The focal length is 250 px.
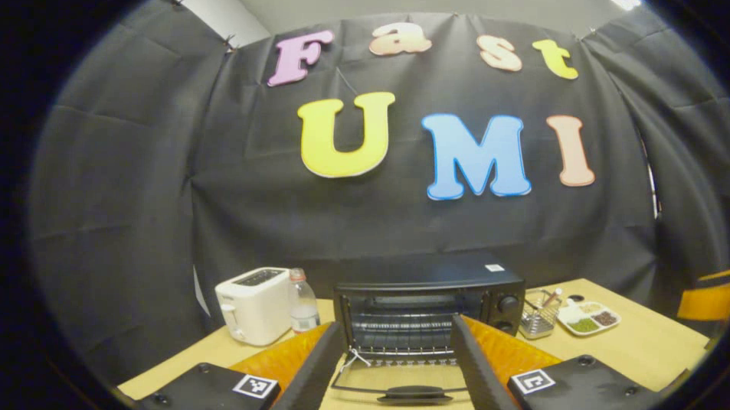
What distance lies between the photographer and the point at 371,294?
0.380 m

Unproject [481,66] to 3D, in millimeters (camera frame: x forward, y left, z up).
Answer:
(720, -427, 617)

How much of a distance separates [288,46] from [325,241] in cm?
104.7

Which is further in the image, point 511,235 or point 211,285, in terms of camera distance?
point 211,285

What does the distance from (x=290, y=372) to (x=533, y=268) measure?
0.832m

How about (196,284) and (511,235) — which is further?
(196,284)

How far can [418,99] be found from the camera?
75.3cm

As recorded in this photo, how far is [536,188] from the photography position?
2.172ft

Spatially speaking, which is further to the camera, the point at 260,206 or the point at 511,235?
the point at 260,206

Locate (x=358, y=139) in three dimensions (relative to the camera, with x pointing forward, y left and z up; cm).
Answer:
(78.1, 2.3, 24.5)

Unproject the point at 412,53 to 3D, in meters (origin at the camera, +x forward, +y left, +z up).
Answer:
(0.775, -0.166, 0.675)

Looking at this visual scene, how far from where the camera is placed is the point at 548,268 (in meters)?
0.635

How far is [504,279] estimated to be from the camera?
33.7cm

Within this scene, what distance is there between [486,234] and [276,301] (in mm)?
630

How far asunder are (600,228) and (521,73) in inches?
29.78

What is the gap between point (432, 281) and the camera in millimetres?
382

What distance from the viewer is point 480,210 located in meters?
0.690

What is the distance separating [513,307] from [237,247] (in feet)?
2.806

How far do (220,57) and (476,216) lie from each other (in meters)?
1.503

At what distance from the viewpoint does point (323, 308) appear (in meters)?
0.680

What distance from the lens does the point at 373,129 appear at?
2.491 feet
